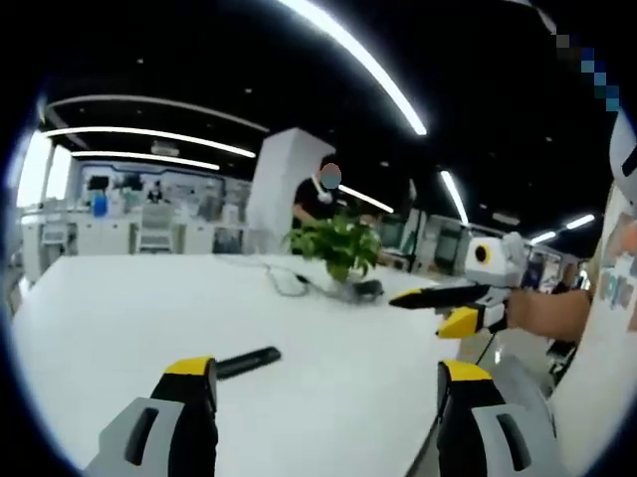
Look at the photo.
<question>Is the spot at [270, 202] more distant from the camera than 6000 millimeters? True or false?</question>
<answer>false</answer>
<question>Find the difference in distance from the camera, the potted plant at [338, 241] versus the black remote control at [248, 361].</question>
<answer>450 millimeters</answer>
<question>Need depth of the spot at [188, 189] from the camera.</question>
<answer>3472 millimeters</answer>
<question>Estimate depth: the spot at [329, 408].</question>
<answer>279 millimeters</answer>
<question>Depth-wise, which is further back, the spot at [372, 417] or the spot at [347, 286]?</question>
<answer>the spot at [347, 286]</answer>
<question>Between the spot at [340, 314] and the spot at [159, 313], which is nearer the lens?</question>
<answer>the spot at [159, 313]</answer>
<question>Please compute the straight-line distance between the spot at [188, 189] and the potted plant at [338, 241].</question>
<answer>4176 millimeters</answer>
